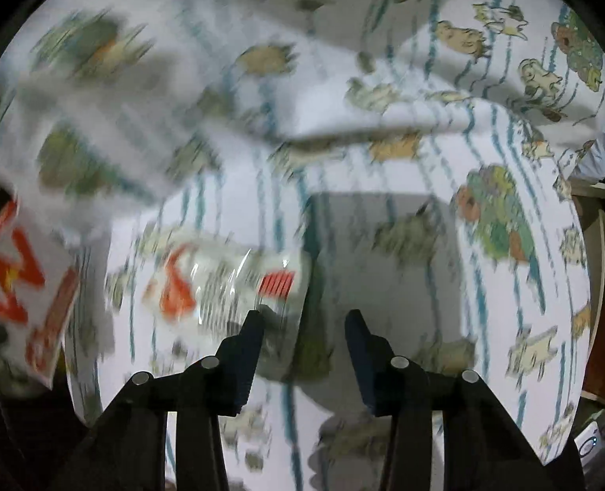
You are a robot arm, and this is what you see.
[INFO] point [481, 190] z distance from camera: 0.130 meters
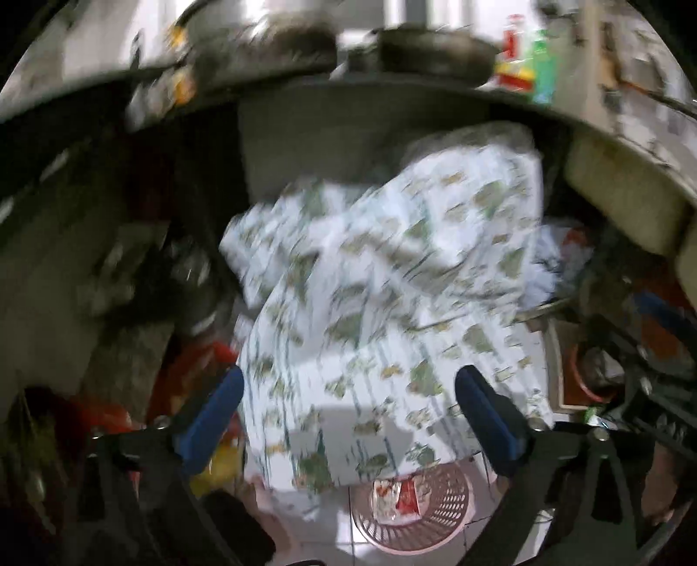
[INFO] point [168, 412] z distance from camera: 0.472 meters
